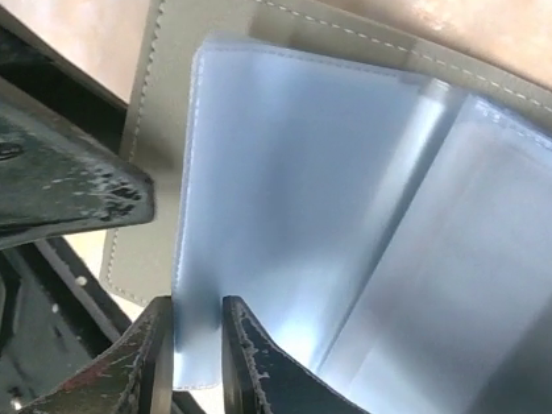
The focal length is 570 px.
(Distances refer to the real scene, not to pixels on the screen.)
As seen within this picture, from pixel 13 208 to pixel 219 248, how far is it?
0.178 feet

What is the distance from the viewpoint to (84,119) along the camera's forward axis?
14.6 cm

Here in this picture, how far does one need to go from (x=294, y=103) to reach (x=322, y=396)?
62 millimetres

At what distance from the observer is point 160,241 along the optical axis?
0.156 meters

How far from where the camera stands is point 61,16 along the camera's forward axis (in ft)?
0.778

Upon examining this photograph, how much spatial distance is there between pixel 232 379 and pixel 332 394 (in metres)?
0.032

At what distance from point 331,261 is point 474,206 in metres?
0.036

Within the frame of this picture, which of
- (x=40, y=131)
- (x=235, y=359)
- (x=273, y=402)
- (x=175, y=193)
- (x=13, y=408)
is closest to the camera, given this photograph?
(x=273, y=402)

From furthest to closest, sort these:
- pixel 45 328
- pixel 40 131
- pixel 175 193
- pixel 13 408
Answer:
pixel 13 408, pixel 45 328, pixel 175 193, pixel 40 131

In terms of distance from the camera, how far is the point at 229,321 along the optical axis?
0.124 metres

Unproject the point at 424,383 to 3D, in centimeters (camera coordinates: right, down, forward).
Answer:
(3.5, 4.2, 14.0)

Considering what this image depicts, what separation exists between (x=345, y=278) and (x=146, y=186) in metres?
0.055

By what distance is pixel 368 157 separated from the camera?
133 millimetres

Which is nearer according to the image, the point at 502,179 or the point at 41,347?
the point at 502,179

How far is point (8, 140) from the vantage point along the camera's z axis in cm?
12.9

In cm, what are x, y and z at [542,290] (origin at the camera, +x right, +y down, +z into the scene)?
(5.4, 1.7, 12.1)

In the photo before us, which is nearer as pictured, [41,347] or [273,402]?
[273,402]

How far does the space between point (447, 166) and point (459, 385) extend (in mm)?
50

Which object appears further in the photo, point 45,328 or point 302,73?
point 45,328

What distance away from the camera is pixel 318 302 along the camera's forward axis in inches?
5.84

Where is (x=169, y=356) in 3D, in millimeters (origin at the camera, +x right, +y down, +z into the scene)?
(-25, 35, 129)

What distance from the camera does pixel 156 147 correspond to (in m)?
0.146

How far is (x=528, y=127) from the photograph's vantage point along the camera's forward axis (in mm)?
123
